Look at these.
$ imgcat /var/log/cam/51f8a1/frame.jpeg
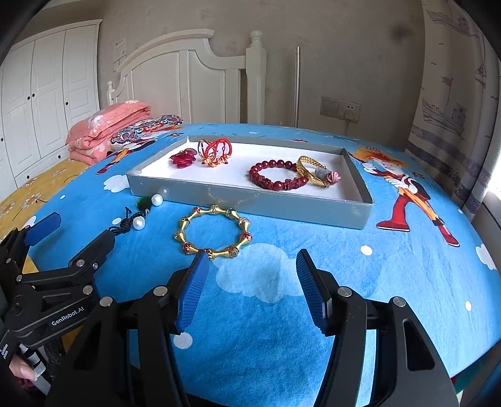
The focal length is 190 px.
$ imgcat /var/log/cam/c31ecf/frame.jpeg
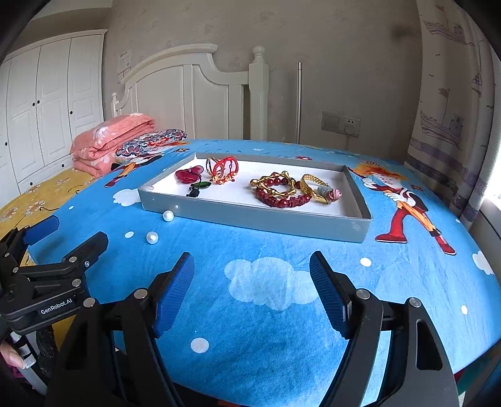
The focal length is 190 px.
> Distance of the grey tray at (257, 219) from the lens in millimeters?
205 mm.
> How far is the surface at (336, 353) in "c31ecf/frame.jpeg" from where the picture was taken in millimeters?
94 mm.
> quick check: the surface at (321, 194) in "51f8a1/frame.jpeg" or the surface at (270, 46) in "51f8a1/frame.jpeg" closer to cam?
The surface at (321, 194) in "51f8a1/frame.jpeg".
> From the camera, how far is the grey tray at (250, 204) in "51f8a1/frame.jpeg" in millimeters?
190 mm.
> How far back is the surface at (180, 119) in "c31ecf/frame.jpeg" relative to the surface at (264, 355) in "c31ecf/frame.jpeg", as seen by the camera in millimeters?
949 mm.
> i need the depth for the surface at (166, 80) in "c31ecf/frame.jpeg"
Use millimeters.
953 mm.
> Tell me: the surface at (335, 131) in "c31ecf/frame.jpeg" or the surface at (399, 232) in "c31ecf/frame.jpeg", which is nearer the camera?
The surface at (399, 232) in "c31ecf/frame.jpeg".
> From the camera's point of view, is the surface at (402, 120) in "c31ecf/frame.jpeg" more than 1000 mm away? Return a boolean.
False
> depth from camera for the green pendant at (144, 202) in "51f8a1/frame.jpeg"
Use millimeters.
209 mm.
